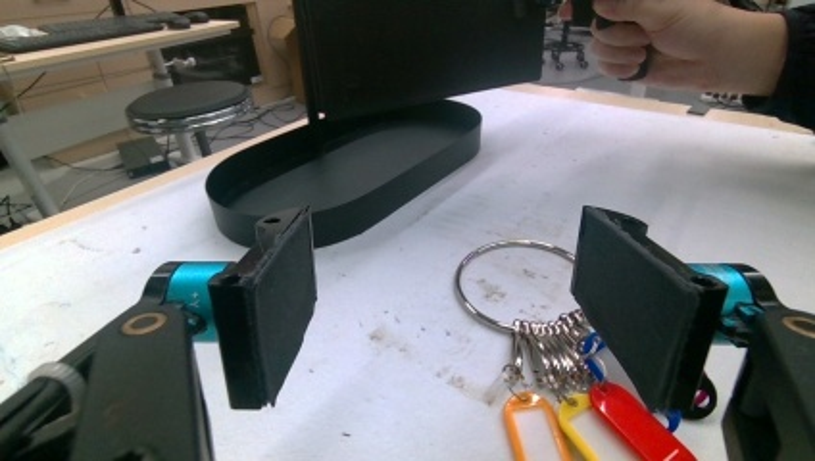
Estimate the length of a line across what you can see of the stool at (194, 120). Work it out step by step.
Actual size ~ 27.0 cm
Edges: (139, 131), (248, 110)
Apparent size = sqrt((248 - 139)**2 + (131 - 110)**2) = 111 px
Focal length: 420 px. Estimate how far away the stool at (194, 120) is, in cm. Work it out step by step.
Depth = focal length * actual size / apparent size = 420 * 27.0 / 111 = 102.2 cm
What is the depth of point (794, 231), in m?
0.294
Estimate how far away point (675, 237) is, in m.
0.295
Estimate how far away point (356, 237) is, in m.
0.312
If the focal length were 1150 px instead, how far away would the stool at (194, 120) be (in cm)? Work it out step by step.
Depth = focal length * actual size / apparent size = 1150 * 27.0 / 111 = 279.7 cm
